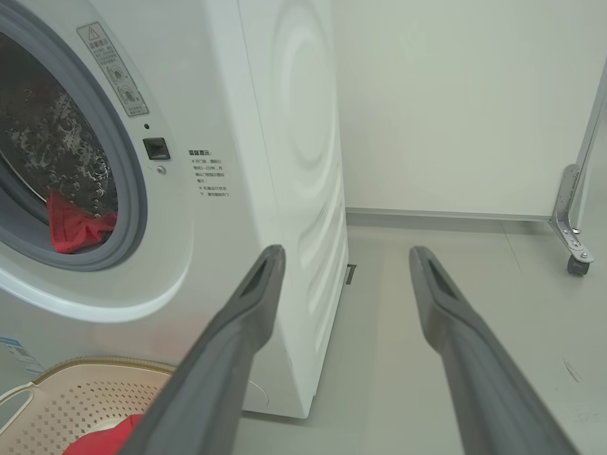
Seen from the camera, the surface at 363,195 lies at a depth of 100cm.
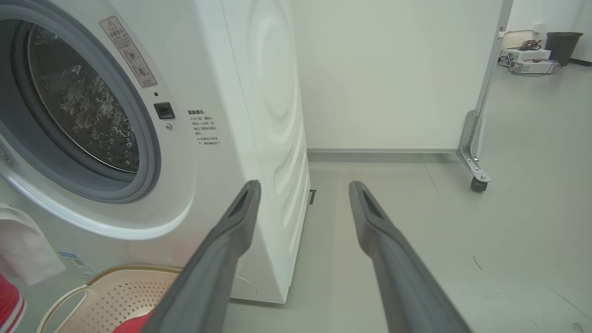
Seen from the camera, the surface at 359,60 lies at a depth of 78cm.
